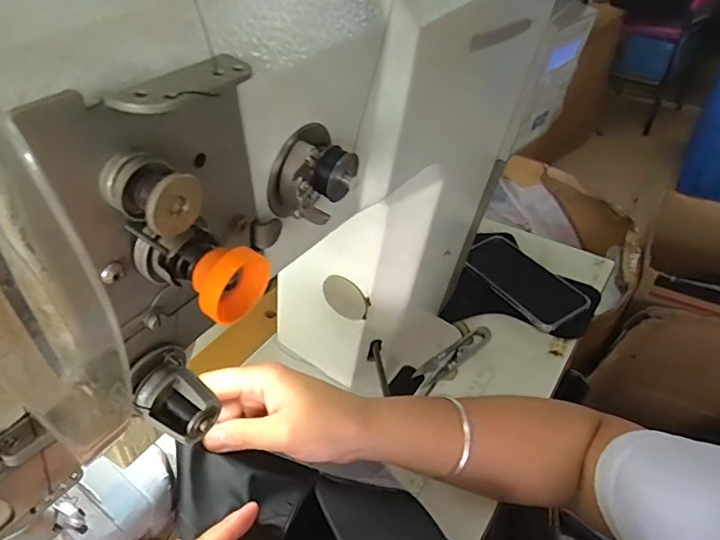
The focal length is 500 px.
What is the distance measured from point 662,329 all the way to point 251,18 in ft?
3.411

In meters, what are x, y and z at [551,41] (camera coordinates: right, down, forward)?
(0.142, -0.170, 0.383)

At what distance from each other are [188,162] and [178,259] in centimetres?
2.9

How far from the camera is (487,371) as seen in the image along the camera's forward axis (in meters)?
0.558

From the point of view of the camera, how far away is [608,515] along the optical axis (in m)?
0.367

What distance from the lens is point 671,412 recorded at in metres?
1.078

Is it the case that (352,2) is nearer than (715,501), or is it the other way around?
(352,2)

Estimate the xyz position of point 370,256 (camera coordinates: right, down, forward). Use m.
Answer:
(0.007, -0.011, 0.397)

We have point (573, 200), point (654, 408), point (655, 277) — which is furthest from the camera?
point (573, 200)

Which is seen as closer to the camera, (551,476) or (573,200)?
(551,476)

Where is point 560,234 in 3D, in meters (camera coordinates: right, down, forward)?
(0.513, -0.091, 1.306)

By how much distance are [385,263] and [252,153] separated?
238 mm

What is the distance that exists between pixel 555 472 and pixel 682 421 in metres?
0.875

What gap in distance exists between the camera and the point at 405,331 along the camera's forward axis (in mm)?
596

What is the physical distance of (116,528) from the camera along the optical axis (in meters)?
0.253

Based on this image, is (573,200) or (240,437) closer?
(240,437)

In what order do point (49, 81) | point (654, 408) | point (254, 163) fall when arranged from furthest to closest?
point (654, 408), point (254, 163), point (49, 81)

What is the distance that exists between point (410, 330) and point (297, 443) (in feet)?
0.978

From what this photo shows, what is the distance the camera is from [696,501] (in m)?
0.287

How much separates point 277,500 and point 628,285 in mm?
806

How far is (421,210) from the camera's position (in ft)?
1.175

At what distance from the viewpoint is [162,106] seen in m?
0.112

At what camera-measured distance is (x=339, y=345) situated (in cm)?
49.9
